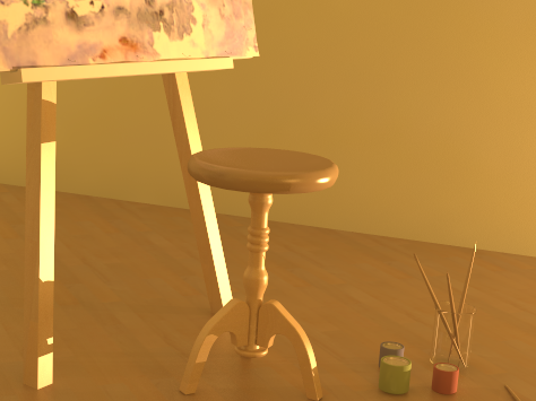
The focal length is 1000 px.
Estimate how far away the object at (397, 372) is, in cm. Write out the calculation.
Edges: (394, 356), (394, 394)
Physical size ≈ 9.4 cm
Apparent size = 394 − 356 = 38 px
Distance from the camera = focal length × physical size / apparent size = 1000 × 9.4 / 38 = 247.4 cm
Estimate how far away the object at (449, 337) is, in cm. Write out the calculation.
Edges: (469, 306), (461, 367)
Physical size ≈ 16.1 cm
Apparent size = √((469 − 461)² + (367 − 306)²) = 62 px
Distance from the camera = focal length × physical size / apparent size = 1000 × 16.1 / 62 = 259.7 cm
